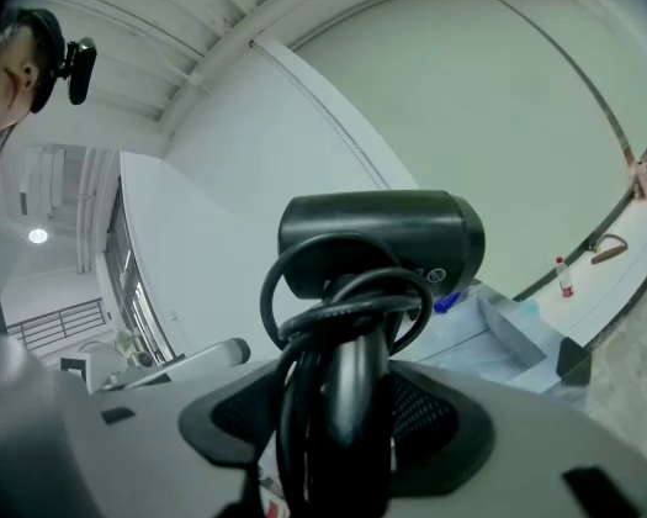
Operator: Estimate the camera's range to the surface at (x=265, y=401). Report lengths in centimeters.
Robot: Roughly 7.9 centimeters.
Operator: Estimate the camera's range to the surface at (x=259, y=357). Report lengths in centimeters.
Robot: Roughly 102.8 centimeters.
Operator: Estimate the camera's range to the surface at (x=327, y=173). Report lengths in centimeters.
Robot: Roughly 76.3 centimeters.
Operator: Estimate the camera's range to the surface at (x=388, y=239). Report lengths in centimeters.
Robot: Roughly 10.8 centimeters.
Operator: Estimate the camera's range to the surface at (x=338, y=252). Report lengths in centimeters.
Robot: Roughly 10.7 centimeters.
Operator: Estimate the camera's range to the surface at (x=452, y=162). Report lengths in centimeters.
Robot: Roughly 73.5 centimeters.
